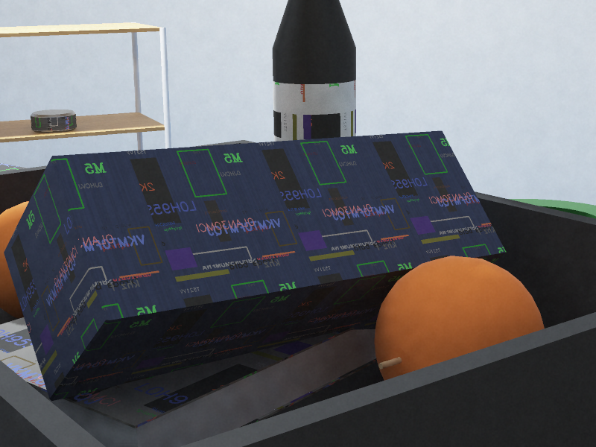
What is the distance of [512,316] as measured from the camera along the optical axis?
0.40 m

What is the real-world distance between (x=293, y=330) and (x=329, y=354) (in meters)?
0.03

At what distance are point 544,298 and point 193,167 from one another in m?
0.20

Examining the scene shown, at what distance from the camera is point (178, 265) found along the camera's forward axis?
0.38 metres

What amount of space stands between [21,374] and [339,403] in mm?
198

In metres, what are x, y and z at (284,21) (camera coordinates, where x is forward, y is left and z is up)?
(0.707, 0.010, 0.142)

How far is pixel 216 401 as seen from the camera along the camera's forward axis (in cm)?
41.4

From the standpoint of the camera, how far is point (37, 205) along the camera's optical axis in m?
0.39

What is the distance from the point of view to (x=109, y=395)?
0.41 metres

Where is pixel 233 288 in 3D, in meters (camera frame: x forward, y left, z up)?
(0.382, 0.024, -0.025)

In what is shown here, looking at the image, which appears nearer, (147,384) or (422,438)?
(422,438)

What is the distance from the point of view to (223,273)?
38.4cm

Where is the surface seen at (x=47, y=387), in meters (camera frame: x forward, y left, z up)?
(0.401, 0.100, -0.065)

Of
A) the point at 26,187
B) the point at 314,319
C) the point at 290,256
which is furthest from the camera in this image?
the point at 26,187

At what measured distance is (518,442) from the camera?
323 millimetres

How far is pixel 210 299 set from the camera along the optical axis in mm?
374

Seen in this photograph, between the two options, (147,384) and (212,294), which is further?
(147,384)

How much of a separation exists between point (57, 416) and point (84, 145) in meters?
4.14

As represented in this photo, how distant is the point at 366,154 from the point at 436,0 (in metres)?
3.25

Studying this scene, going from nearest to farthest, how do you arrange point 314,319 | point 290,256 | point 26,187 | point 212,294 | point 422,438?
point 422,438 < point 212,294 < point 290,256 < point 314,319 < point 26,187

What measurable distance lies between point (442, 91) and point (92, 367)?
11.044ft

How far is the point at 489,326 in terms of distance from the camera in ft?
1.28

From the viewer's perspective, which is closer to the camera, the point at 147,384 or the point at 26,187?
the point at 147,384
